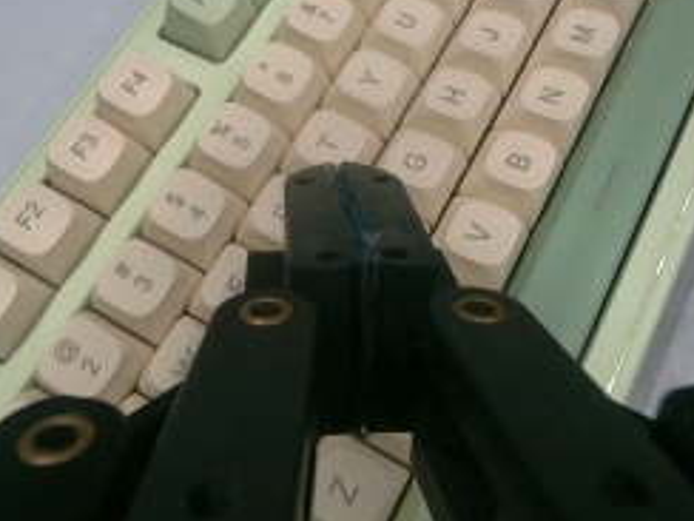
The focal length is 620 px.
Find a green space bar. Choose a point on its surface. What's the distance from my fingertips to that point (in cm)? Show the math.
Where the fingertips would meet: at (332, 230), depth ~ 10.8 cm
Green space bar: at (561, 280), depth ~ 12.2 cm
Forward = object depth - fingertip depth = 12.2 - 10.8 = 1.4 cm
Right of the fingertips ~ 4.6 cm
Down from the fingertips ~ 0.9 cm
Straight-line distance = sqrt(forward**2 + right**2 + down**2) = sqrt(1.4**2 + 4.6**2 + 0.9**2) = 4.9 cm
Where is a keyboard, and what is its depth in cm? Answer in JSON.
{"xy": [510, 55], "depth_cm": 14.1}
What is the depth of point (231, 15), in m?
0.15
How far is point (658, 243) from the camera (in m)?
0.13
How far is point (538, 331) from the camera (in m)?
0.07
